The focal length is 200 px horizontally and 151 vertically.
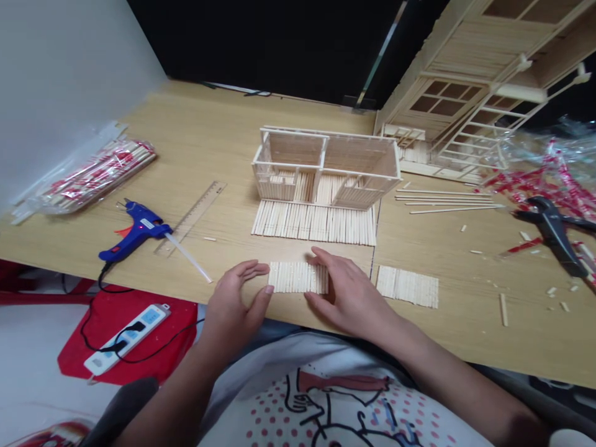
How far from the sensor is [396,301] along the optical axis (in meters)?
0.304

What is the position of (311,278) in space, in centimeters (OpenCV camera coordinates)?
(2.1, 11.3, 30.6)

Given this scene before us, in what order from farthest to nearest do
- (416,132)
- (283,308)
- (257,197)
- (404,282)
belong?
1. (416,132)
2. (257,197)
3. (404,282)
4. (283,308)

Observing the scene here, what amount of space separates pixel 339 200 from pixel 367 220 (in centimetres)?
7.3

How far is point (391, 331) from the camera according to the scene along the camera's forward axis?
0.736ft

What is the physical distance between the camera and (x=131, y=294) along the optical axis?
0.518 meters

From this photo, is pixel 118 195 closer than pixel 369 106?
Yes

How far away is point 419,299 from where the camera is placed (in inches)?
12.14

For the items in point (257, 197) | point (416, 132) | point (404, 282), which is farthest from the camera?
point (416, 132)

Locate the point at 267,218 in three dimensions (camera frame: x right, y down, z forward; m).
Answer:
(-0.055, -0.012, 0.346)

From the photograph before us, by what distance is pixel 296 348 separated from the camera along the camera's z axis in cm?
32.1

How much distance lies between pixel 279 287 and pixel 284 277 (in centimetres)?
2.2

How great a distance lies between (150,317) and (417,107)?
89.5cm

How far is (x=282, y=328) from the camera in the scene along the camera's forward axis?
1.342 ft

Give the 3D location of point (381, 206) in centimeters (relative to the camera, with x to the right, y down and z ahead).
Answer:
(15.7, -4.2, 38.3)

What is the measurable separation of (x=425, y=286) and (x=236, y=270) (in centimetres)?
29.4

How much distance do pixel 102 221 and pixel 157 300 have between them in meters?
0.349

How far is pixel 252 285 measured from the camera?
0.971ft

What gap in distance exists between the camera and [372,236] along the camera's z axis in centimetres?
34.9

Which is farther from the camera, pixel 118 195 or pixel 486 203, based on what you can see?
pixel 486 203

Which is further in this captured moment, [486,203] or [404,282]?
[486,203]

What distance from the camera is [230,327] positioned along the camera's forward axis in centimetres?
21.3

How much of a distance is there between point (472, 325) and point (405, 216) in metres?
0.238
